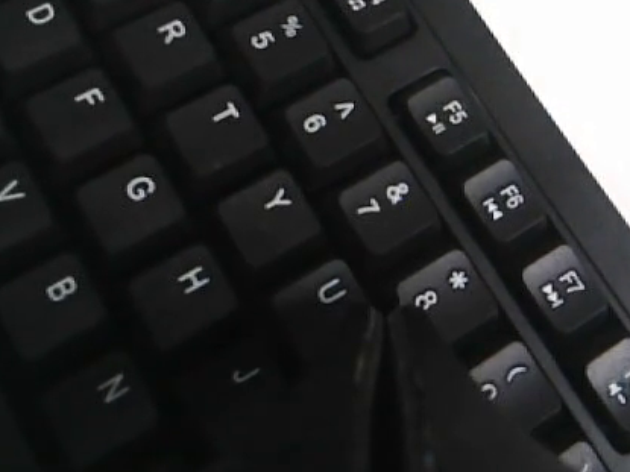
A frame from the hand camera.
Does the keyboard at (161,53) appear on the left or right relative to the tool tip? The answer is left.
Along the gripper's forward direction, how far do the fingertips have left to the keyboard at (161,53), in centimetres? 3.6 cm forward.
